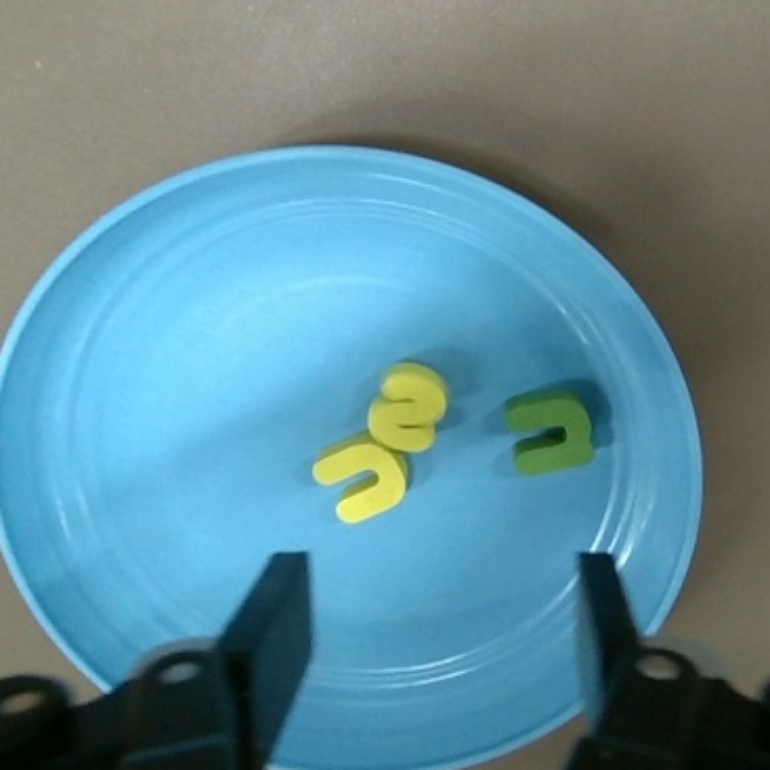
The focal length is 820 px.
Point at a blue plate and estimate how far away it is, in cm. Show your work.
Location: (131, 338)
Endpoints: (22, 307), (670, 611)
Size in the image = √((670 - 22)² + (611 - 307)²) = 716 px
Actual size ≈ 19.5 cm
Distance from the camera = focal length × actual size / size in the image = 820 × 19.5 / 716 = 22.3 cm
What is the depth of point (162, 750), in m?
0.090
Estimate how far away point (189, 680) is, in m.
0.111
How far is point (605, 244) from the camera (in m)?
0.229
